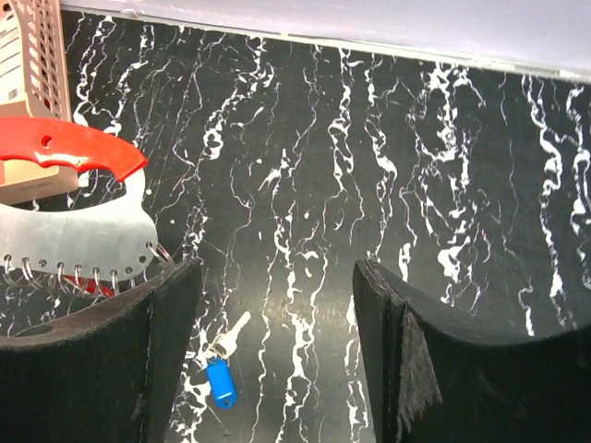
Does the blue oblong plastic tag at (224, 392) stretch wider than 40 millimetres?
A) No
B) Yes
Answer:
A) No
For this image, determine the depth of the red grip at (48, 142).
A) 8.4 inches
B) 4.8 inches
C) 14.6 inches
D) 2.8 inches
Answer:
A) 8.4 inches
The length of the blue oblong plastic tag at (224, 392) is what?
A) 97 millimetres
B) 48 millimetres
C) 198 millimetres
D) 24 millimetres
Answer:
B) 48 millimetres
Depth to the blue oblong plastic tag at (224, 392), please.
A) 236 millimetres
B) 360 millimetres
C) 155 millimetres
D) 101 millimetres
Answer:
B) 360 millimetres
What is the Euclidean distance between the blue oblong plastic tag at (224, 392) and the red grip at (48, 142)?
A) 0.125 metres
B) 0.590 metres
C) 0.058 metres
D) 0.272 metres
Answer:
D) 0.272 metres
